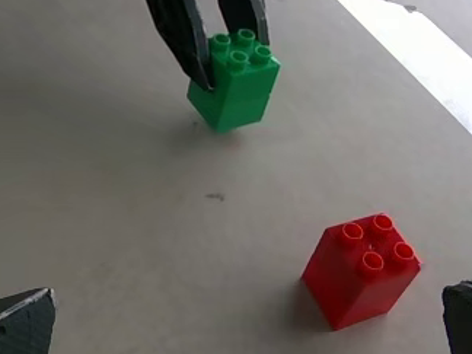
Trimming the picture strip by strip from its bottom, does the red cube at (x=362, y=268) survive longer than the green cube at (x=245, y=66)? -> no
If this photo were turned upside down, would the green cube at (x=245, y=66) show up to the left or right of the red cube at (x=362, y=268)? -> right
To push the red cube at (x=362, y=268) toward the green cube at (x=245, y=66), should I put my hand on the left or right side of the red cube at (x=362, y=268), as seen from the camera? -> right
